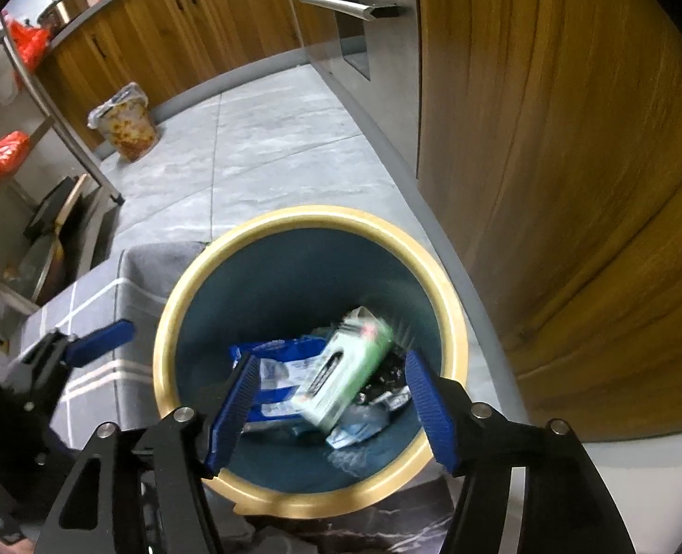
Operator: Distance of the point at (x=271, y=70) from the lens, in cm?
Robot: 107.9 centimetres
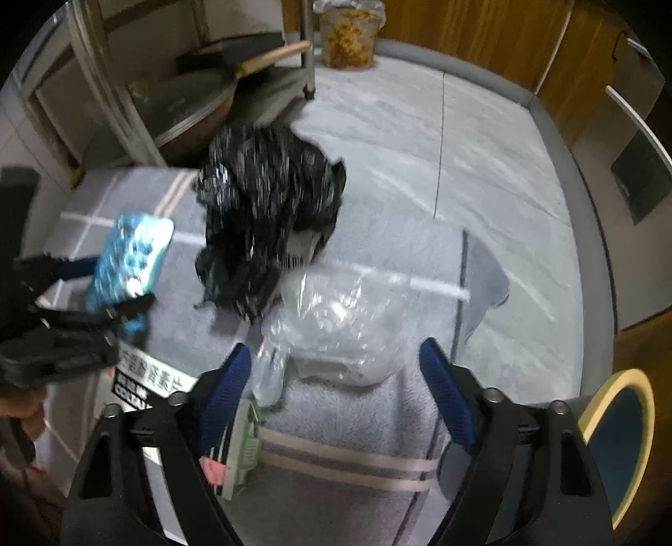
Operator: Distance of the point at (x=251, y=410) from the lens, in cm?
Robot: 12.4 centimetres
